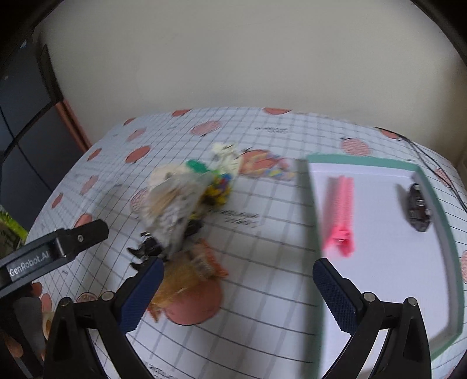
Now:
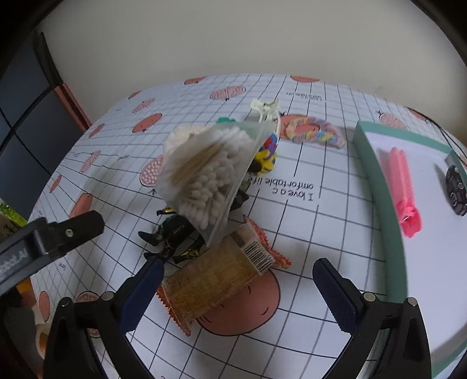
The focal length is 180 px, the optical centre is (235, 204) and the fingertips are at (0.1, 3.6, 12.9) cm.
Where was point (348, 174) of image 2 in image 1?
[292, 203]
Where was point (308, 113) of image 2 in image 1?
[270, 147]
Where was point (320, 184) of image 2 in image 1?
[266, 213]
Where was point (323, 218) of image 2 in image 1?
[262, 241]
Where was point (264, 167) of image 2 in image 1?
[218, 201]
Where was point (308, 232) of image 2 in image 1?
[248, 252]
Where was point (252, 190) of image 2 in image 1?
[209, 219]
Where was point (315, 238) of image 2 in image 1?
[253, 257]
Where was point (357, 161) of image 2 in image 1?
[305, 190]
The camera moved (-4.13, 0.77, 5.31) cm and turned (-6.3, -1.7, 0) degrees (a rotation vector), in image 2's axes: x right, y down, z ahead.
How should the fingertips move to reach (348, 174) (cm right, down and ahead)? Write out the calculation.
In image 1: (292, 203)
Lens distortion: too large to triangulate
Depth by eye ≈ 16.4 cm
Right of the camera ≈ 12.0 cm
Down from the camera ≈ -3.2 cm
From the fingertips = (right, down, depth) − fingertips = (12.0, -3.2, 16.4) − (0.1, 3.6, 12.9) = (11.9, -6.8, 3.5) cm
If I closed now, would that point be between the fingertips? no
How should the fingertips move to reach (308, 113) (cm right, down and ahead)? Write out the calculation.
In image 1: (270, 147)
Lens distortion: too large to triangulate
Depth by eye ≈ 23.3 cm
Right of the camera ≈ 11.2 cm
Down from the camera ≈ -13.9 cm
From the fingertips = (right, down, depth) − fingertips = (11.2, -13.9, 23.3) − (0.1, 3.6, 12.9) = (11.1, -17.5, 10.4) cm
If I closed now, would that point be between the fingertips? no
